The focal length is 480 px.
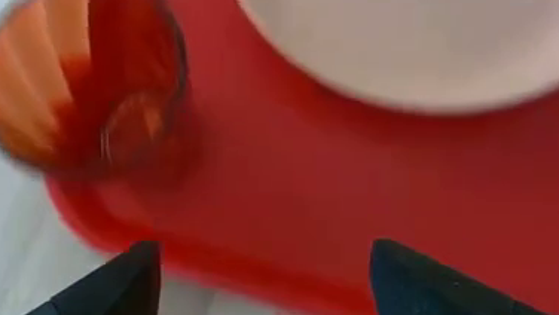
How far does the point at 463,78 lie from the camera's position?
1.004 feet

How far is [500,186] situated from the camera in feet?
0.971

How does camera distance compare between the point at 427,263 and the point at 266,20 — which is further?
the point at 266,20

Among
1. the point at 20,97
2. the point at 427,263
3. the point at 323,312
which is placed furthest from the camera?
the point at 323,312

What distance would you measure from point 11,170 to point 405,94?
254 millimetres

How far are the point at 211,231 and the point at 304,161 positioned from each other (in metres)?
0.070

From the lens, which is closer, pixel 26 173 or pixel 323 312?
pixel 323 312

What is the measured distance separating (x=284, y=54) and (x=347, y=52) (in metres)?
0.045

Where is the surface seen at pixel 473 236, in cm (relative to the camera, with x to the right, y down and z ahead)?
(11.1, 4.6, 28.9)

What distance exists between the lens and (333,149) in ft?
0.985

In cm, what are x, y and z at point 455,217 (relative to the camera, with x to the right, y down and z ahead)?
(10.2, 3.5, 29.1)

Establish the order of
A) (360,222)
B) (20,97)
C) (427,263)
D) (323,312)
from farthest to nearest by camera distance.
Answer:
(360,222), (323,312), (20,97), (427,263)

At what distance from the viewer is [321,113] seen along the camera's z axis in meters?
0.306

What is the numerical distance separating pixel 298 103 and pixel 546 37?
0.498 feet

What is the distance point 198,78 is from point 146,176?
0.072m

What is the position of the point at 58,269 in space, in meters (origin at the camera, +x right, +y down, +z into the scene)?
(-0.137, 0.069, 0.283)

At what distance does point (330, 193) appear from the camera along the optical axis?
294 millimetres

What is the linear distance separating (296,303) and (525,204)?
0.147 m

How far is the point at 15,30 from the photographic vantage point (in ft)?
0.649

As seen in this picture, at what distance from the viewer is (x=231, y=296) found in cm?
28.0

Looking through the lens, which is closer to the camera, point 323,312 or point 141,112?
point 323,312

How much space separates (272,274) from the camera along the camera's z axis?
27.9 centimetres

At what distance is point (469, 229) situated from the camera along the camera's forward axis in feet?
0.950
